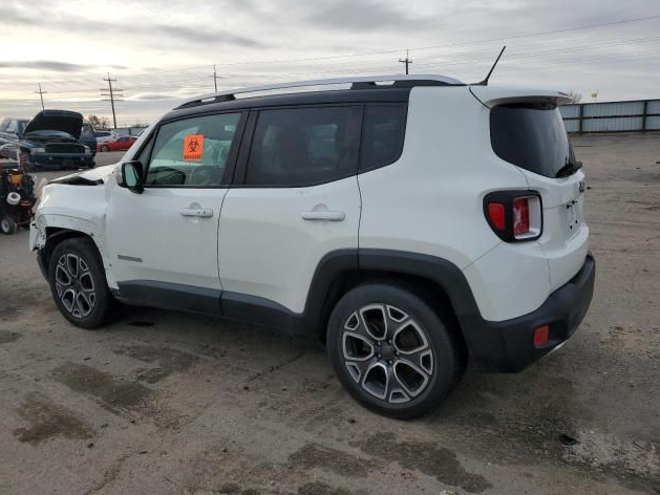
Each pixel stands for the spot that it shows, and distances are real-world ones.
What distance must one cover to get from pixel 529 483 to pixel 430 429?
625 millimetres

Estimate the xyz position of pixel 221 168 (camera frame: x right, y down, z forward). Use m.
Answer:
(-0.70, -0.52, 3.76)

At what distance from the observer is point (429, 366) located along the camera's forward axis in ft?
10.0

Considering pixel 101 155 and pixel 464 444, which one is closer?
pixel 464 444

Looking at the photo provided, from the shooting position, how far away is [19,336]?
15.4 feet

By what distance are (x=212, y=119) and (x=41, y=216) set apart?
6.48 ft

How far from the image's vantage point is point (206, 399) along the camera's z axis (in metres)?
3.53

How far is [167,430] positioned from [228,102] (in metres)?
2.09

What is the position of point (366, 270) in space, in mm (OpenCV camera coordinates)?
(204, 125, 3203)

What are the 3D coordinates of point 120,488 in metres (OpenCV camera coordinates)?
(-0.97, 1.12, 2.67)

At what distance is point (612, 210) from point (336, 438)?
7.83 metres

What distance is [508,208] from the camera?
277 cm

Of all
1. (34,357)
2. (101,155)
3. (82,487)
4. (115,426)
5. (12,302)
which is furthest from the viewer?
(101,155)

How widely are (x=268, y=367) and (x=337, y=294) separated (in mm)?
952

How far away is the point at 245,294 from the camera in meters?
3.68

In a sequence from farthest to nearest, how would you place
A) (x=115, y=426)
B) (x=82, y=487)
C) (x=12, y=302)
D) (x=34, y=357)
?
1. (x=12, y=302)
2. (x=34, y=357)
3. (x=115, y=426)
4. (x=82, y=487)

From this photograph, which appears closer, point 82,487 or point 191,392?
point 82,487

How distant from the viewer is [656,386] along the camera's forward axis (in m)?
3.52

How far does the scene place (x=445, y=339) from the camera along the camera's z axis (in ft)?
9.73

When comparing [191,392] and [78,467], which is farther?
[191,392]

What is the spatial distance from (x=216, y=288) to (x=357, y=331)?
1.09 m

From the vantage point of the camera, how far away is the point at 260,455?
2.92 metres

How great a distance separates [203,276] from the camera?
12.6ft
